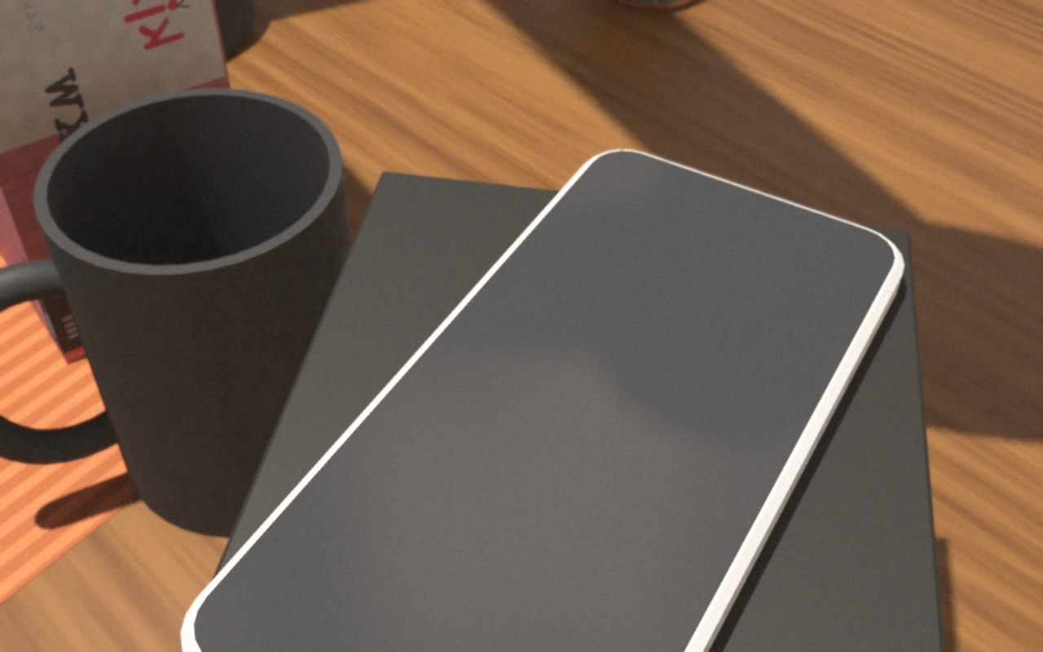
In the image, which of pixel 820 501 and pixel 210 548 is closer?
pixel 820 501

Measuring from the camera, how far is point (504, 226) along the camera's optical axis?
0.256 meters

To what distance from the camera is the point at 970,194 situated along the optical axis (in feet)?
1.494

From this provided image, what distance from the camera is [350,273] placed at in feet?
0.805

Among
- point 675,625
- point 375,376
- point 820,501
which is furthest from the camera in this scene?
point 375,376

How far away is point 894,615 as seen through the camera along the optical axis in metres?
0.189

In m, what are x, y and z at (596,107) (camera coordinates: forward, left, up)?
(0.494, -0.030, 0.089)

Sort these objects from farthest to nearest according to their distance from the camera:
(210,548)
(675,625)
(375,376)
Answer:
(210,548)
(375,376)
(675,625)

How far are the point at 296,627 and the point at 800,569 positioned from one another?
0.080 metres

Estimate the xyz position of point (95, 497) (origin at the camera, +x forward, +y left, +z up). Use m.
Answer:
(0.352, 0.123, -0.050)

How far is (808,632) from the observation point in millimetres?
187

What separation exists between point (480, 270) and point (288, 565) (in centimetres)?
8.2

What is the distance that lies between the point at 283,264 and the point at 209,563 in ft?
0.331

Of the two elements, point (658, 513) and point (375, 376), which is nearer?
point (658, 513)

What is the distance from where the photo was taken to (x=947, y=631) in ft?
1.059

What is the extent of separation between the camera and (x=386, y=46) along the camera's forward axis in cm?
52.7

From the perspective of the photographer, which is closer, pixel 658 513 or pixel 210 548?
pixel 658 513

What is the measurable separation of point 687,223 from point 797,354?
40mm

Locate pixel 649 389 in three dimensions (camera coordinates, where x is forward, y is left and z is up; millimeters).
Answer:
(212, -22, -11)

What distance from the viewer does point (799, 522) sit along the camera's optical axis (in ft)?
0.663

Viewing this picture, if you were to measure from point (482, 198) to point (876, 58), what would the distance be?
0.317 meters

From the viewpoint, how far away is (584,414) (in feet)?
0.682

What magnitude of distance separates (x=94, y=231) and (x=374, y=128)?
0.177 m
